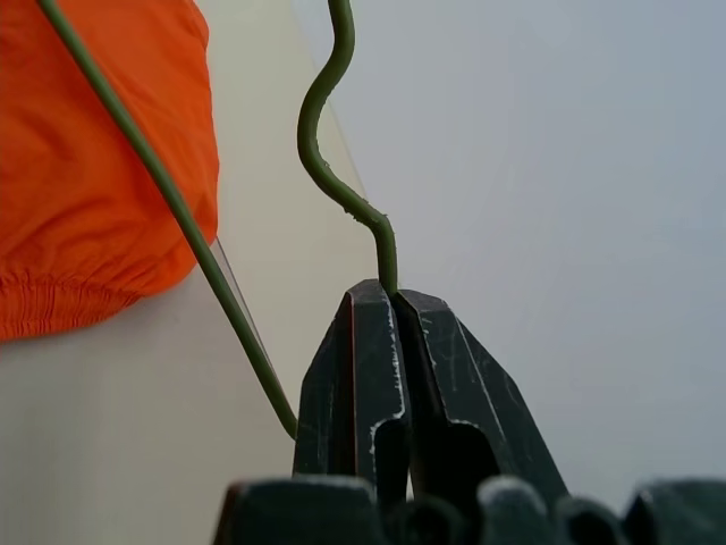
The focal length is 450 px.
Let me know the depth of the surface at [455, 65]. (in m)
0.591
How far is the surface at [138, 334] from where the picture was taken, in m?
0.246
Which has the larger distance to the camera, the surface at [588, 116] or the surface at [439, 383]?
surface at [588, 116]
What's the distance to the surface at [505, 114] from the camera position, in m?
0.570
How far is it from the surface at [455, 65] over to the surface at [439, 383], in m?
0.614
